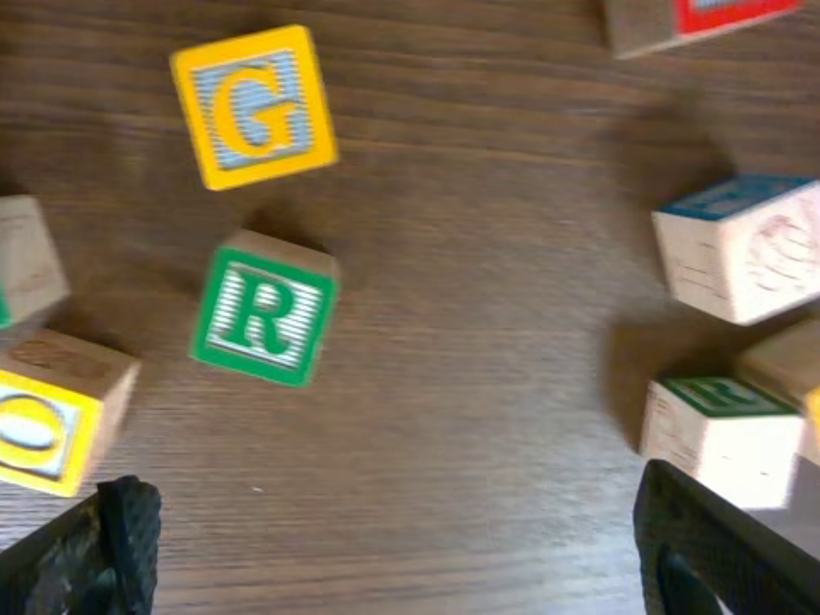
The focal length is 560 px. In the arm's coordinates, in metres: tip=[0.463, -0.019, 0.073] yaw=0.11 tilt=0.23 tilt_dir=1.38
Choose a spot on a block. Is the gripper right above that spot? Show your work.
Block: pixel (250, 86)
Spot straight below the gripper: (356, 357)
Gap right in the image ≈ -0.024 m
Gap up in the image ≈ 0.074 m
Image right, in the arm's axes = (cos(yaw), sin(yaw)) = (cos(0.11), sin(0.11)) = (0.994, 0.110)
Image up, in the arm's axes = (-sin(yaw), cos(yaw)) = (-0.110, 0.994)
Move = gap right * image right + gap up * image up = -0.024 * (0.994, 0.110) + 0.074 * (-0.110, 0.994) = (-0.032, 0.071) m
Target = tip + move = (0.463, -0.019) + (-0.032, 0.071) = (0.431, 0.052) m
Distance to move = sqrt((-0.032)^2 + 0.071^2) = 0.078 m
Lined up (within 0.02 m)? 0.078 >= 0.02, so no
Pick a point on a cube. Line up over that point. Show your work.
Cube: pixel (272, 282)
Spot straight below the gripper: (356, 357)
Gap right in the image ≈ -0.021 m
Gap up in the image ≈ 0.029 m
Image right, in the arm's axes = (cos(yaw), sin(yaw)) = (cos(0.11), sin(0.11)) = (0.994, 0.110)
Image up, in the arm's axes = (-sin(yaw), cos(yaw)) = (-0.110, 0.994)
Move = gap right * image right + gap up * image up = -0.021 * (0.994, 0.110) + 0.029 * (-0.110, 0.994) = (-0.024, 0.027) m
Target = tip + move = (0.463, -0.019) + (-0.024, 0.027) = (0.439, 0.008) m
Distance to move = sqrt((-0.024)^2 + 0.027^2) = 0.036 m
Lined up before the move (within 0.02 m)? 0.036 >= 0.02, so no
